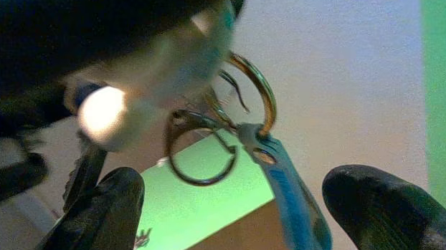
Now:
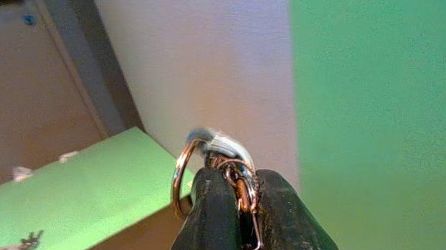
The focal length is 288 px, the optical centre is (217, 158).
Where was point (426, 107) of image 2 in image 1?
out of view
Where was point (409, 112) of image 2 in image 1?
out of view
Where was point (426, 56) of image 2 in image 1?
out of view
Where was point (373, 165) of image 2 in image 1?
out of view
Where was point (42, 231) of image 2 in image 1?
[150, 229]
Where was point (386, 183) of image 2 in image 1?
out of view
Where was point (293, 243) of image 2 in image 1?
on the gripper
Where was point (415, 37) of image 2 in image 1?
out of view
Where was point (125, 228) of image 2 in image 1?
[223, 228]
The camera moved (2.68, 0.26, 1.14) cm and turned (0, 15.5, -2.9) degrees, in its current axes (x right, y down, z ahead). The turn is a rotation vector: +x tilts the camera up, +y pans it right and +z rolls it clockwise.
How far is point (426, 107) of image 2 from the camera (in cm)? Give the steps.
Same point in image 1: out of view, so can't triangulate
Depth by eye ~ 14.2 cm
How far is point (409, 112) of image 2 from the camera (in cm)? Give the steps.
Same point in image 1: out of view, so can't triangulate
Depth by eye ~ 15.0 cm
